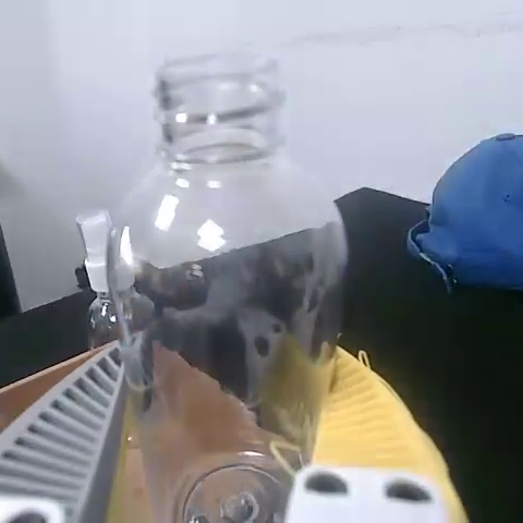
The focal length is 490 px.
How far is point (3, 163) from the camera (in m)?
1.582
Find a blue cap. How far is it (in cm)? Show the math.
Pixel: (494, 231)
Edges: (487, 140), (487, 284)
Apparent size = 284 - 140 = 144 px
Real size ≈ 14.8 cm
Distance = focal length * real size / apparent size = 490 * 14.8 / 144 = 50.4 cm
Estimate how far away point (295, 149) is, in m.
0.877
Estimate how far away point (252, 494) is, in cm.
9.7
